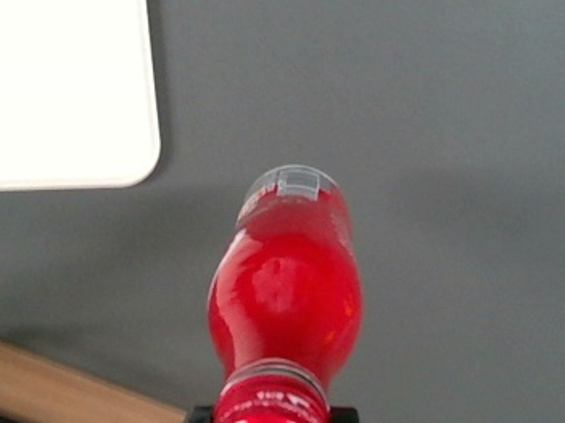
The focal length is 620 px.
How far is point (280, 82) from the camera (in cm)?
47.0
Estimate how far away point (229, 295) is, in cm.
18.8
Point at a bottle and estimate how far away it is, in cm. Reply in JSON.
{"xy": [284, 303], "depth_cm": 18.0}
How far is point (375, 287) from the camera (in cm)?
52.3
